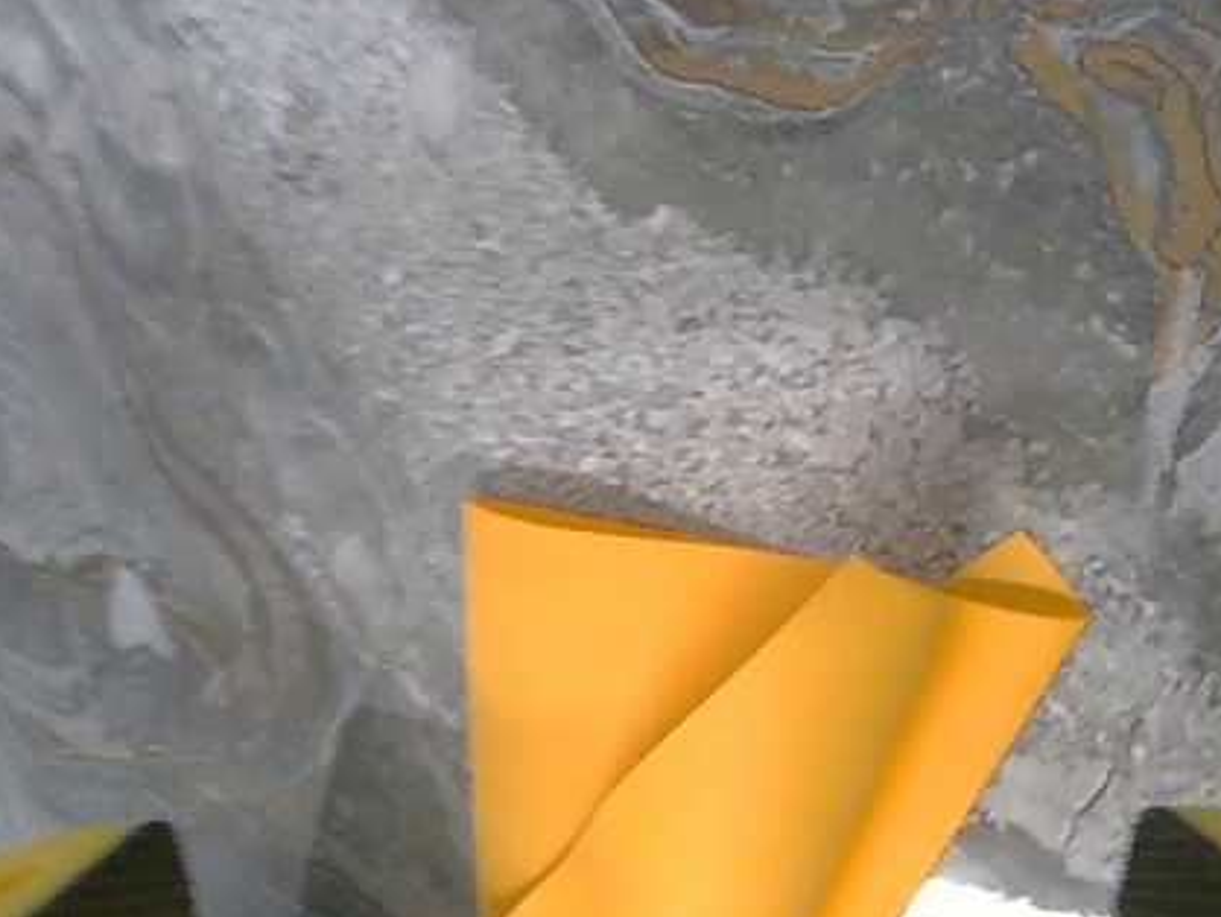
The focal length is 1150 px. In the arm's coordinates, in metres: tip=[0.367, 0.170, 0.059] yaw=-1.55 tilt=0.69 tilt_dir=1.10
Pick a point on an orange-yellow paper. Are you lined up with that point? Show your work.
Orange-yellow paper: at (734, 743)
Spot straight below the gripper: (847, 732)
Error right in the image ≈ -0.014 m
Error up in the image ≈ -0.004 m
Image right, in the arm's axes = (cos(yaw), sin(yaw)) = (cos(-1.55), sin(-1.55)) = (0.021, -1.000)
Image up, in the arm's axes = (-sin(yaw), cos(yaw)) = (1.000, 0.021)
Move = error right · image right + error up · image up = -0.014 · (0.021, -1.000) + (-0.004) · (1.000, 0.021) = (-0.004, 0.014) m
Target = tip + move = (0.367, 0.170) + (-0.004, 0.014) = (0.363, 0.184) m
Length of the move = √((-0.004)² + 0.014²) = 0.015 m
Lined up (within 0.02 m)? 0.015 < 0.02, so yes
